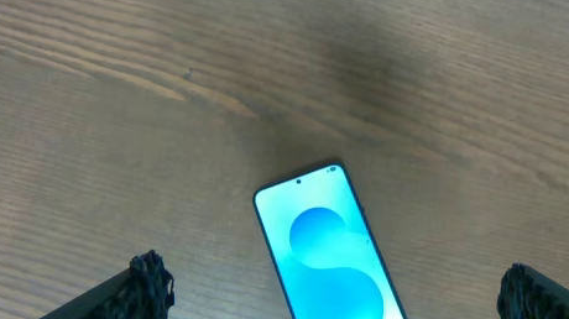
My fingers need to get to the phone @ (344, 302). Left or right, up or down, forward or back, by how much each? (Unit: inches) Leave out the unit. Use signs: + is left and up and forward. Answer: (-0.3, -6.0, 5.4)
